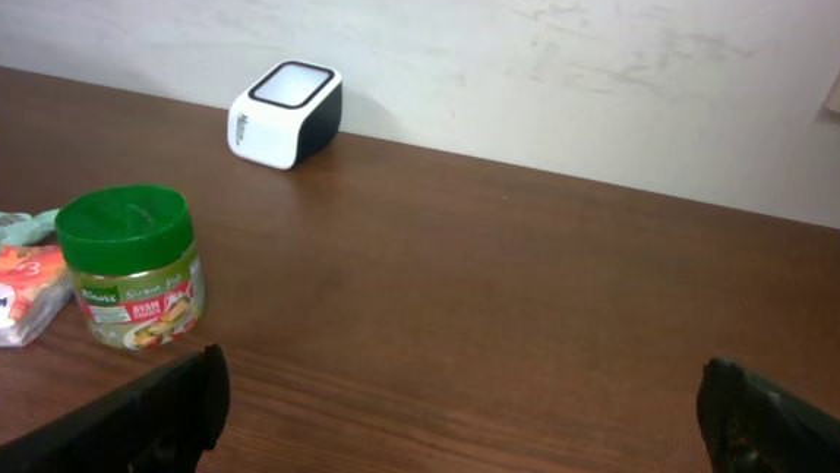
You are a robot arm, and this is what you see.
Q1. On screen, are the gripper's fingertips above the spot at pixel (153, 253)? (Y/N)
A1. N

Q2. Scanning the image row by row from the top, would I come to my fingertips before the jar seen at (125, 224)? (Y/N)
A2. N

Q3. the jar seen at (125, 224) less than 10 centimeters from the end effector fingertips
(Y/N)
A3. N

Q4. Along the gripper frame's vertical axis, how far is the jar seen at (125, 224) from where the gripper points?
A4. down: 4.9 centimeters

